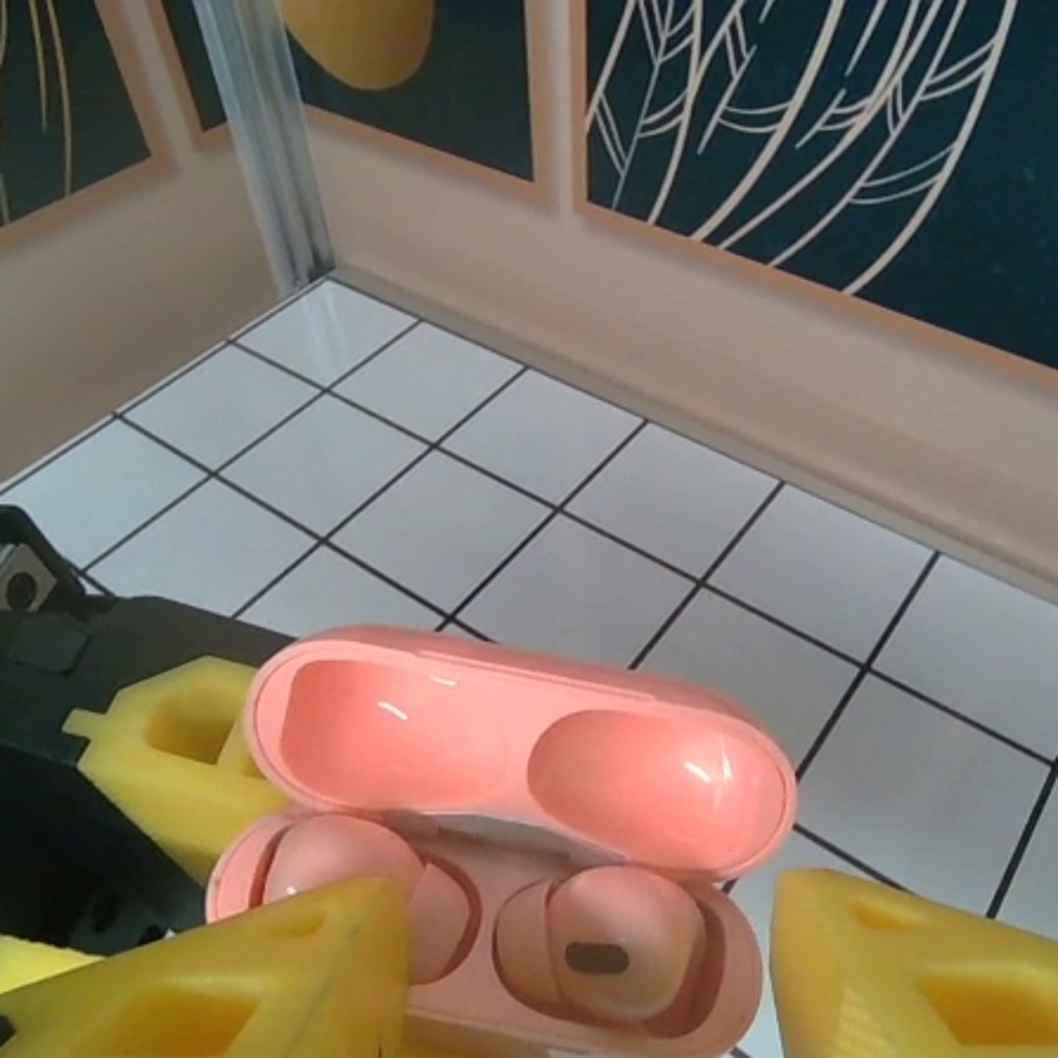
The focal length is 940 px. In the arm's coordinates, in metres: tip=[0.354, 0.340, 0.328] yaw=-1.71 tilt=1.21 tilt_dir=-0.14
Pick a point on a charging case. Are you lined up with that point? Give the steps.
Charging case: at (521, 758)
Spot straight below the gripper: (588, 926)
Offset right in the image ≈ -0.006 m
Offset up in the image ≈ 0.016 m
Image right, in the arm's axes = (cos(yaw), sin(yaw)) = (cos(-1.71), sin(-1.71)) = (-0.139, -0.990)
Image up, in the arm's axes = (-sin(yaw), cos(yaw)) = (0.990, -0.139)
Move = offset right × image right + offset up × image up = -0.006 × (-0.139, -0.990) + 0.016 × (0.990, -0.139) = (0.017, 0.004) m
New position = tip + move = (0.354, 0.340) + (0.017, 0.004) = (0.371, 0.344) m
Length of the move = √(0.017² + 0.004²) = 0.017 m
Lined up (within 0.02 m)? 0.017 < 0.02, so yes
